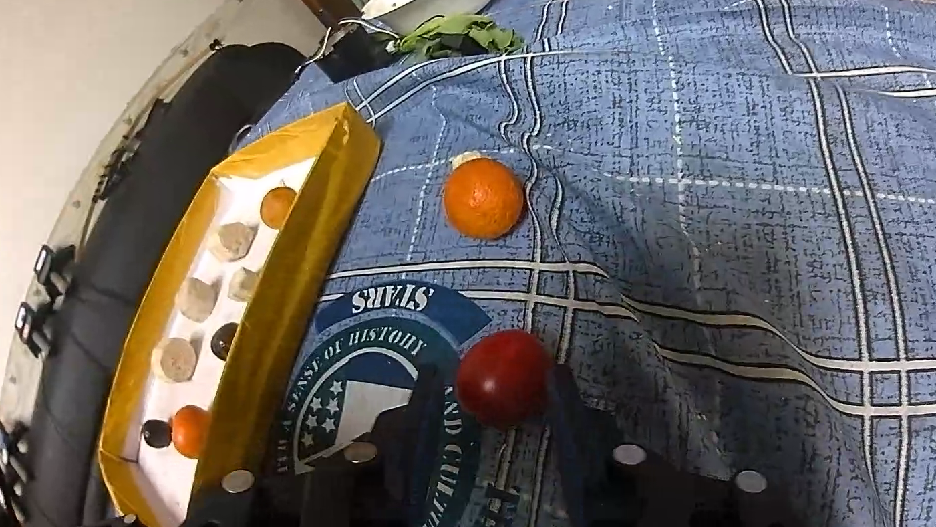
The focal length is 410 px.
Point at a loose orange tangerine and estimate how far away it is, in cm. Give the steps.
Position in the image: (485, 198)
Edge pixels: (443, 185), (523, 213)
Span in the image = sqrt((523 - 443)^2 + (213 - 185)^2) = 85 px
Physical span: about 3.6 cm
Depth = focal length * physical span / span in the image = 410 * 3.6 / 85 = 17.4 cm
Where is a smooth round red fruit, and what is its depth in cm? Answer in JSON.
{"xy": [504, 386], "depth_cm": 12.0}
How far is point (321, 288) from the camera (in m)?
0.22
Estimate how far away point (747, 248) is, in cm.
12.5
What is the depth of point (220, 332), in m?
0.22
